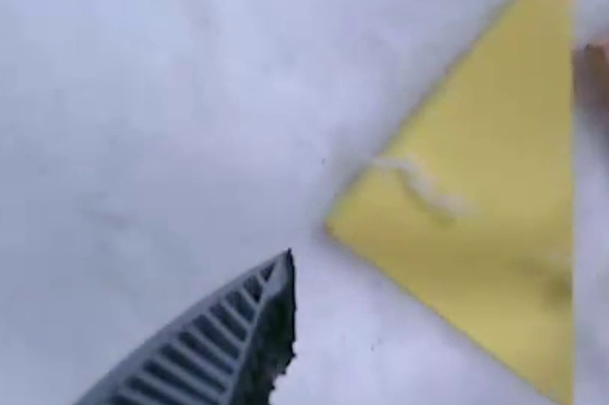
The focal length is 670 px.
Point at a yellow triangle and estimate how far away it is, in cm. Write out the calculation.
Position in the image: (483, 205)
Edge pixels: (354, 180), (574, 180)
Size in pixels = 574 - 354 = 220 px
Actual size ≈ 4.0 cm
Depth = focal length × actual size / size in pixels = 670 × 4.0 / 220 = 12.2 cm
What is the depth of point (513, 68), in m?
0.116
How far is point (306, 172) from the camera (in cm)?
13.3
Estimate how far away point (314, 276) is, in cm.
14.1
